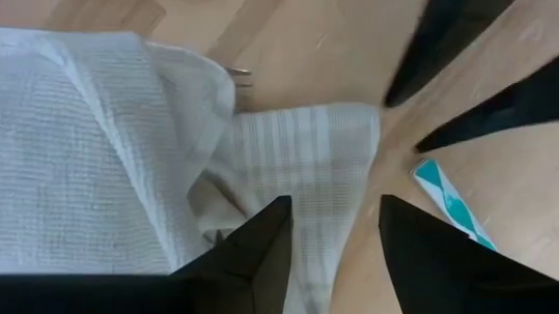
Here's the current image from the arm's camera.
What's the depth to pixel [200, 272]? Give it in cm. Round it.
about 6 centimetres
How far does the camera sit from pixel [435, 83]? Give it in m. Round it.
about 0.20 metres
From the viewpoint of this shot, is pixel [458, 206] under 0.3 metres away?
yes
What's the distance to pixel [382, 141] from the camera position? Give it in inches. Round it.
about 8 inches
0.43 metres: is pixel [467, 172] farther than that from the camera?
no
